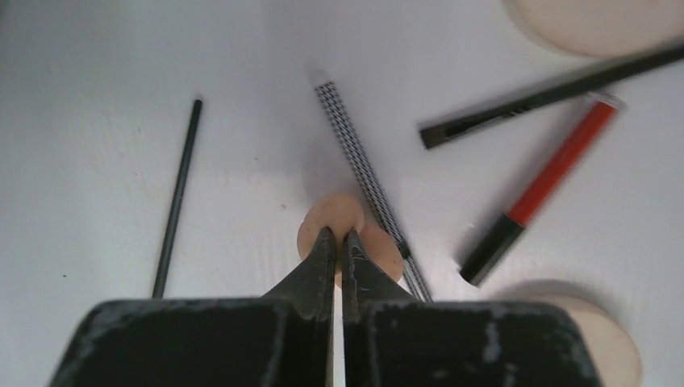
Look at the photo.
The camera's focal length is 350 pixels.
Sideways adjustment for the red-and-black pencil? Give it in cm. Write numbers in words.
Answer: Right by eight centimetres
